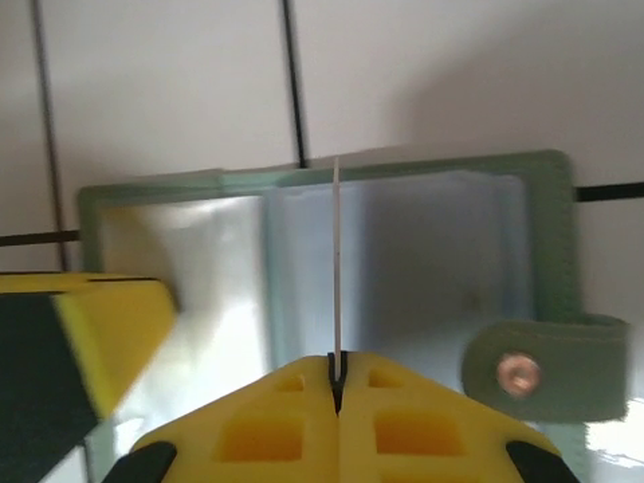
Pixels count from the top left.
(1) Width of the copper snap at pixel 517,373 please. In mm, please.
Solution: 10
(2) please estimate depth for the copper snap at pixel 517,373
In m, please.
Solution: 0.130
